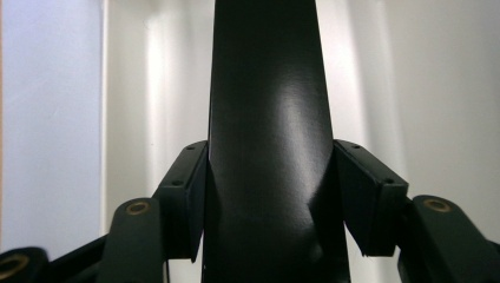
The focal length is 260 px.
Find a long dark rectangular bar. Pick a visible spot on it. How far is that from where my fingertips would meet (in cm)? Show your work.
Where the fingertips would meet: pixel (269, 161), depth ≈ 11.2 cm
Long dark rectangular bar: pixel (275, 241), depth ≈ 8.4 cm
Ahead = object depth - fingertip depth = 8.4 - 11.2 = -2.8 cm
Right of the fingertips ≈ 0.0 cm
Down from the fingertips ≈ 2.4 cm
Straight-line distance = √(ahead² + right² + down²) = √((-2.8)² + 0.0² + 2.4²) = 3.7 cm
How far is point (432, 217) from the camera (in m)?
0.06
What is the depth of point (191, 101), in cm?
17.9
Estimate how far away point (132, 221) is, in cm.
6.1
